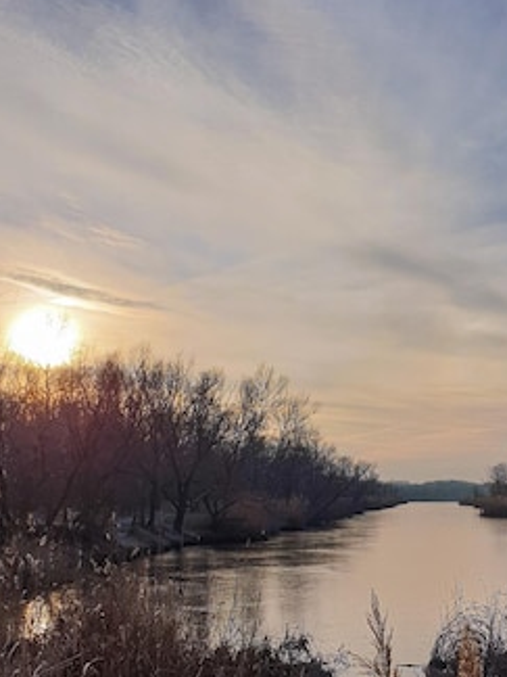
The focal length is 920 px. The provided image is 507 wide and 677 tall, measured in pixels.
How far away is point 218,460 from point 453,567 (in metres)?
23.6

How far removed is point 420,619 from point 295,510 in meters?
37.8

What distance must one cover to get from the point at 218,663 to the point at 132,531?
25379 millimetres

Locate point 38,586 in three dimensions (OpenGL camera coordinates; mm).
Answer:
(-2227, -2570, -9452)

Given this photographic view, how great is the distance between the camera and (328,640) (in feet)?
44.9

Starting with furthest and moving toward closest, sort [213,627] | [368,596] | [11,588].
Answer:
1. [368,596]
2. [213,627]
3. [11,588]

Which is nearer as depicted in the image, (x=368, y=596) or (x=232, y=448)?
(x=368, y=596)

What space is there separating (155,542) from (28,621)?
956 inches

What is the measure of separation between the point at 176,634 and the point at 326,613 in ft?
31.2

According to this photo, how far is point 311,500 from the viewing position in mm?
66824

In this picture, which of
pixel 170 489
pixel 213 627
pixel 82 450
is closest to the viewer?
pixel 213 627

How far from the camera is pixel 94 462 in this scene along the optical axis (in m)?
30.9

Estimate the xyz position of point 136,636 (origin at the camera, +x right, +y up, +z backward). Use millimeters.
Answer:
(-958, -2437, -7395)

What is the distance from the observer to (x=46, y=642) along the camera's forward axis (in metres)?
7.08

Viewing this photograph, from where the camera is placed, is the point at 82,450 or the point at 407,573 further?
the point at 82,450

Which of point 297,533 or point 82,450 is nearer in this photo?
point 82,450

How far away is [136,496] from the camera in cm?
4234

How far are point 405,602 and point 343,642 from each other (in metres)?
5.74

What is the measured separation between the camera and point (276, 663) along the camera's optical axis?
9900 millimetres

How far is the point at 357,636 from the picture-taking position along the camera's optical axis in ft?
47.2

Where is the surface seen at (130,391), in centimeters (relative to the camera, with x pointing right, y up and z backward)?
(-474, -211, -3585)

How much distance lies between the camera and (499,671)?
10.8m

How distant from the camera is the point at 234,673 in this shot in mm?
8165
